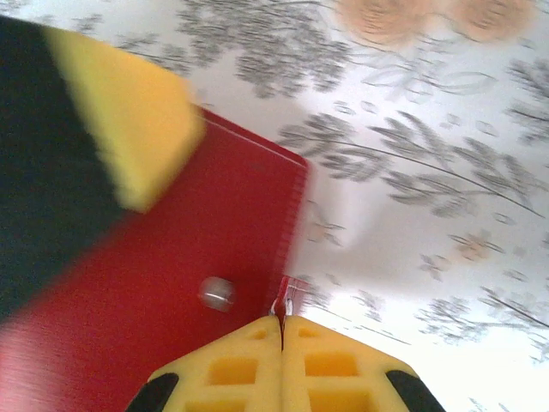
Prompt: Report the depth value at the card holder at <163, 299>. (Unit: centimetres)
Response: The depth is 12.1 centimetres.

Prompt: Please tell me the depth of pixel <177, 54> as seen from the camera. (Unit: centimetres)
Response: 15.6 centimetres, roughly.

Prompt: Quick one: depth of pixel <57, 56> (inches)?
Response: About 2.3 inches from the camera.

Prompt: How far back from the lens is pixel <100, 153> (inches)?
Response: 2.5 inches.

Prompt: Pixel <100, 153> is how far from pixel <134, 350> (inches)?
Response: approx 3.3 inches

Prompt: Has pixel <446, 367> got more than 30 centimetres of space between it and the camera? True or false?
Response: False

